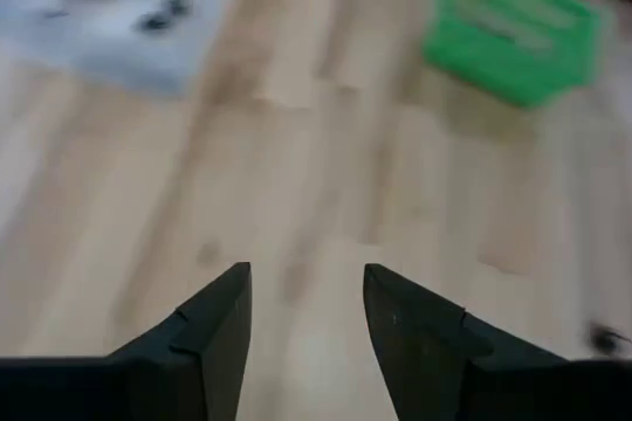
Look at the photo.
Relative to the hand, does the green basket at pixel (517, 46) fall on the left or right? My answer: right.
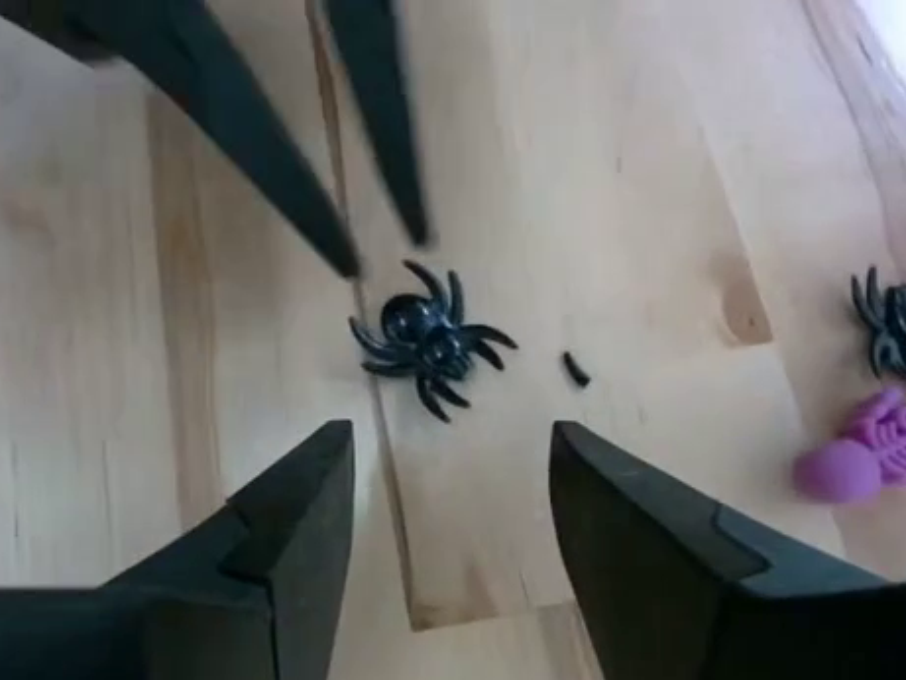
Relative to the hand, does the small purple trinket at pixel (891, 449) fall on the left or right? My answer: right.
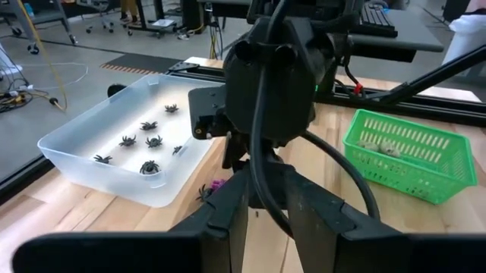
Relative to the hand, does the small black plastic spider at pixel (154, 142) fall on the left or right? My answer: left.
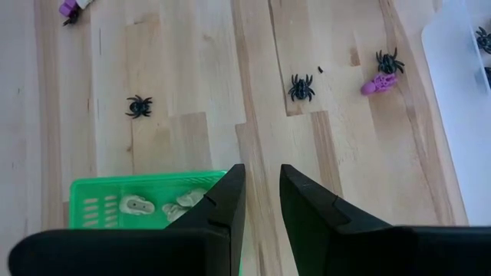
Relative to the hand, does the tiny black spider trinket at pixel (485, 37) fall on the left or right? My answer: right.
